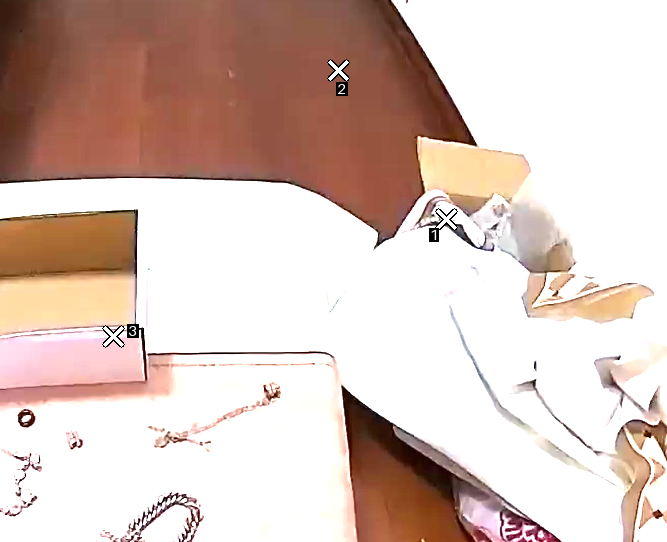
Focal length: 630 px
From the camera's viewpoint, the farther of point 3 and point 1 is point 1.
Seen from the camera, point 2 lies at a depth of 171 centimetres.
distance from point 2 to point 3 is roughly 145 centimetres
